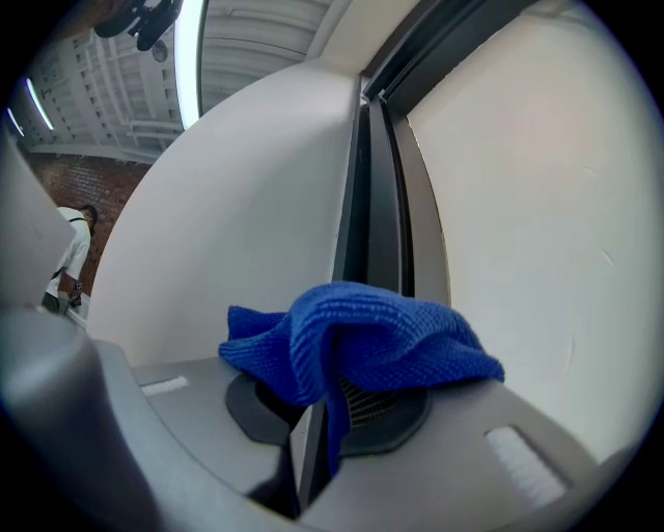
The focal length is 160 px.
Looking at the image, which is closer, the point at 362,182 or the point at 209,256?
the point at 209,256

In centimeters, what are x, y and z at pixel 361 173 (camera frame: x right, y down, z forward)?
(4.3, -12.7, 20.3)

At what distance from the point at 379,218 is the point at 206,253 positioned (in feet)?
0.56

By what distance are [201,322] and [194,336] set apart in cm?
1.5

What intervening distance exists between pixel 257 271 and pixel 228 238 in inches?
1.87

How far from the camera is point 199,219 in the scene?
13.6cm

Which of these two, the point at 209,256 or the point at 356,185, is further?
the point at 356,185

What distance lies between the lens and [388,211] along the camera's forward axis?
0.13 meters

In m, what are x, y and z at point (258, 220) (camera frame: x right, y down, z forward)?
(-0.082, -0.047, 0.165)

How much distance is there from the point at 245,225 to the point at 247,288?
6.8 cm

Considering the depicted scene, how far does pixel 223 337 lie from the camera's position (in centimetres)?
12.1

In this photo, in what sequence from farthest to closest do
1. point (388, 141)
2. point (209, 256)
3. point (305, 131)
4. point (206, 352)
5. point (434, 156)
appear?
point (305, 131), point (434, 156), point (388, 141), point (209, 256), point (206, 352)

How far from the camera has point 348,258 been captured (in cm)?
15.5

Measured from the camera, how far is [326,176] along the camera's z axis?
0.735ft

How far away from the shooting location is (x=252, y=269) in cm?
15.0

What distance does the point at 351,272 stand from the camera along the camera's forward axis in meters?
0.15

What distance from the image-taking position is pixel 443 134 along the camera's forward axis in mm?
167

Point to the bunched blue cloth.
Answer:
[358, 334]
